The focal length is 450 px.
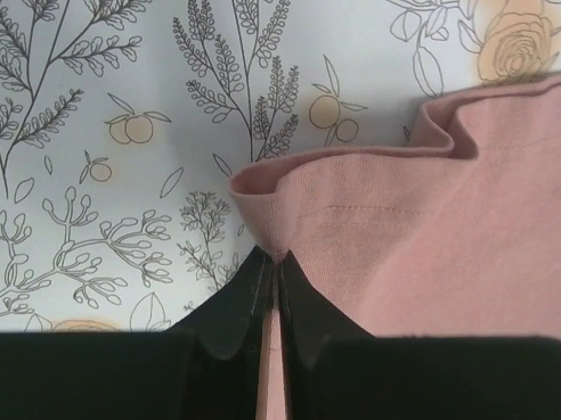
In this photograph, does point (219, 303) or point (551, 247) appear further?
point (551, 247)

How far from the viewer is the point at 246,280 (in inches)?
4.38

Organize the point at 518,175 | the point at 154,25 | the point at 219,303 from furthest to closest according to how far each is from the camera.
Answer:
the point at 518,175, the point at 154,25, the point at 219,303

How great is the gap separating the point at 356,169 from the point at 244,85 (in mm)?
46

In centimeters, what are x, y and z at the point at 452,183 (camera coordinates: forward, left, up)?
(16.3, -6.2, 1.0)

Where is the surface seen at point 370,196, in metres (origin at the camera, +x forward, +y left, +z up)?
(0.160, -0.032, 0.005)

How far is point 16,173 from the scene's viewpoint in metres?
0.141

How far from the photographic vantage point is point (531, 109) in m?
0.156

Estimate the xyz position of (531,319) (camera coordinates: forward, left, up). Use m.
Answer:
(0.222, -0.125, -0.054)

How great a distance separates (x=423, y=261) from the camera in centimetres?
18.9

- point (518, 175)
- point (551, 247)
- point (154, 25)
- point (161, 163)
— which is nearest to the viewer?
point (154, 25)

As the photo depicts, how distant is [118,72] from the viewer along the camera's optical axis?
12.9 cm

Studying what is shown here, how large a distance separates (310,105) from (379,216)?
0.050 meters

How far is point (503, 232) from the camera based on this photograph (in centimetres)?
18.8

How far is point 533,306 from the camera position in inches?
8.56

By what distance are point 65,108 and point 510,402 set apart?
0.136 metres

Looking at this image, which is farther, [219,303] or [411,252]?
[411,252]

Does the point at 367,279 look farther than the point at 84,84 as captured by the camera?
Yes

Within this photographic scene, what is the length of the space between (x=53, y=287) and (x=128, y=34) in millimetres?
100

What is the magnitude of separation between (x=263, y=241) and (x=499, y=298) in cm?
13.3

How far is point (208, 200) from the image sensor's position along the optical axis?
0.159 m

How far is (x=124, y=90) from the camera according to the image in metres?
0.132

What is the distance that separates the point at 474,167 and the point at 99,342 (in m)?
0.154
